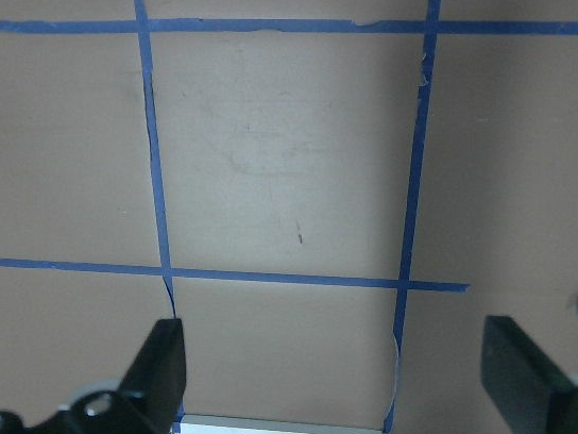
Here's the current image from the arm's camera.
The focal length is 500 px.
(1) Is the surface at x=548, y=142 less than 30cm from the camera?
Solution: no
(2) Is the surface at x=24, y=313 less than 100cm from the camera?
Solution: yes
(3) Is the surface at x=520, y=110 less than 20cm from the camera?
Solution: no
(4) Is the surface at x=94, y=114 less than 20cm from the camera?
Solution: no
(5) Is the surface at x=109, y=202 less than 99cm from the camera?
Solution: yes
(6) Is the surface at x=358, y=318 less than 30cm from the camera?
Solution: no
